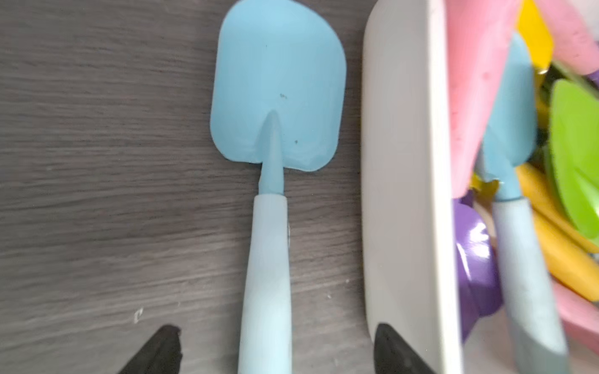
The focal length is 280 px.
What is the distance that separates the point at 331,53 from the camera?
0.534 ft

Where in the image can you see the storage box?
[405, 158]

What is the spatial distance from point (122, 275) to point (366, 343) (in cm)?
13.8

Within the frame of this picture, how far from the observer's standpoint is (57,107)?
114mm

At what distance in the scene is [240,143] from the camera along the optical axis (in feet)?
0.48

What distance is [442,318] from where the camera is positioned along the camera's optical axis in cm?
10.9

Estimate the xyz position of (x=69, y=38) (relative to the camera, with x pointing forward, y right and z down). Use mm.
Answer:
(118, -105, -64)

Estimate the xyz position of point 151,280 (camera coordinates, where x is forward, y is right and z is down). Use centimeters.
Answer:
(12.6, -7.0, 4.1)

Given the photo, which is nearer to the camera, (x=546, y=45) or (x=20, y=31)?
(x=20, y=31)

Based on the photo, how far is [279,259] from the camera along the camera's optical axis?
134 millimetres

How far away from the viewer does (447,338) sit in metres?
0.11

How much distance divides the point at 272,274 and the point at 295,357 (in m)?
0.05

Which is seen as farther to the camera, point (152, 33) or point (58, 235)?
point (152, 33)

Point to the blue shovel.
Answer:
[277,83]

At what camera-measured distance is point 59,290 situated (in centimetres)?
11.0

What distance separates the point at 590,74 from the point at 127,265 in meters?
0.30

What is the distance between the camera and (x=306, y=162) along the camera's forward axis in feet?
0.52

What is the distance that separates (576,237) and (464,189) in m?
0.10
